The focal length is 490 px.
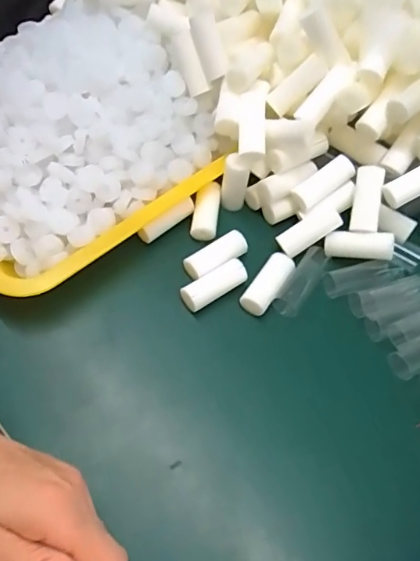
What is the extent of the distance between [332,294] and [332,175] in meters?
0.10

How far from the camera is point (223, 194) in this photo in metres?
0.42

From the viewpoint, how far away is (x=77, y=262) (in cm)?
34.9

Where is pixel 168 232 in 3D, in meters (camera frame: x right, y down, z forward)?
(-0.034, -0.040, 0.402)

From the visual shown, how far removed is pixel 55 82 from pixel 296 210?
0.719 ft

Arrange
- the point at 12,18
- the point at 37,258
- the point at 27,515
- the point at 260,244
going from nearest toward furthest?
the point at 27,515
the point at 37,258
the point at 260,244
the point at 12,18

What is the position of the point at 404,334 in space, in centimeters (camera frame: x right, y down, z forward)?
(13.9, 3.8, 35.8)

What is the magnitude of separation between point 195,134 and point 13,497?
12.49 inches

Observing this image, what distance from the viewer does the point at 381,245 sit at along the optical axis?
15.21 inches

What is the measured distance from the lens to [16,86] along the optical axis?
0.37 meters

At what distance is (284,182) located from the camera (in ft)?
1.32

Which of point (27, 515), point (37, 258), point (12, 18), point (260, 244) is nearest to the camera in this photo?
point (27, 515)

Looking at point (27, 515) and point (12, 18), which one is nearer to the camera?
point (27, 515)

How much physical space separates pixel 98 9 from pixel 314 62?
202 mm

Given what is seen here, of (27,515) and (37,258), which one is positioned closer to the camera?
(27,515)

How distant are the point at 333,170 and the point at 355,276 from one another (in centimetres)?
8.9

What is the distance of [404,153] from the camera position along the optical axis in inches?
15.54

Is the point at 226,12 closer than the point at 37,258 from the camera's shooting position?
No

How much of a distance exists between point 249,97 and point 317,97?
52 millimetres

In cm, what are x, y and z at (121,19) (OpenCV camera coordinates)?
(-7.8, -22.8, 42.6)

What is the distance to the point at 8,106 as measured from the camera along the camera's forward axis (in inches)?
14.58

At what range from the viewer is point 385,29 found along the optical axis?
14.65 inches

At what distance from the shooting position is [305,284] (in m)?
0.38
